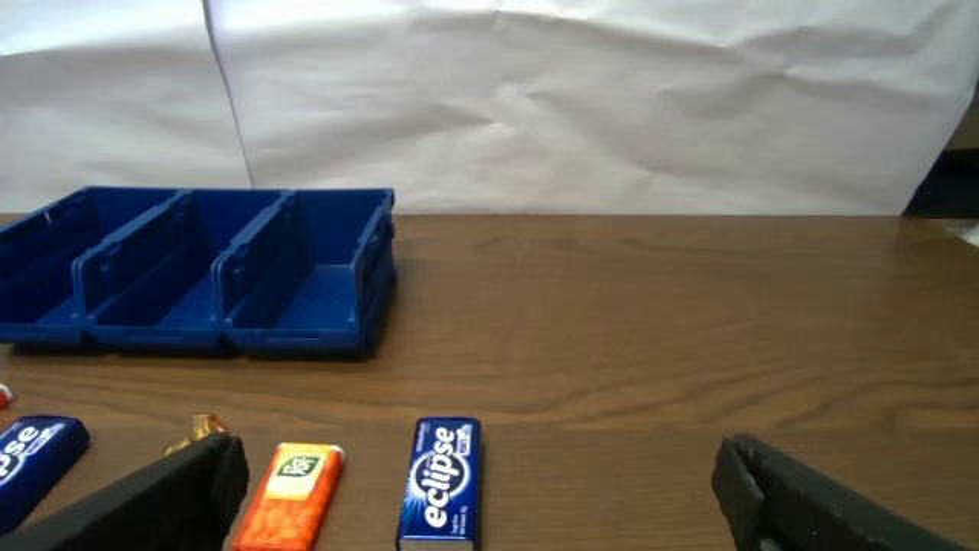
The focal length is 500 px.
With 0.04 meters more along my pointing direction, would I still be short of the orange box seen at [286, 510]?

Yep.

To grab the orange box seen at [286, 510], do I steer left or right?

left

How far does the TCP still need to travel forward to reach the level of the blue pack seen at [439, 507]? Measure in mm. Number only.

91

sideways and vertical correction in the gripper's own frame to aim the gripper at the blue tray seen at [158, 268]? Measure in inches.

11.2 to the left / 4.6 down

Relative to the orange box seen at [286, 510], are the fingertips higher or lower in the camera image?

Higher.

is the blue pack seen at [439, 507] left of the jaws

Yep.

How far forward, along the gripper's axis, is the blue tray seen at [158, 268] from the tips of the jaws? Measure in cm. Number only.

29.7

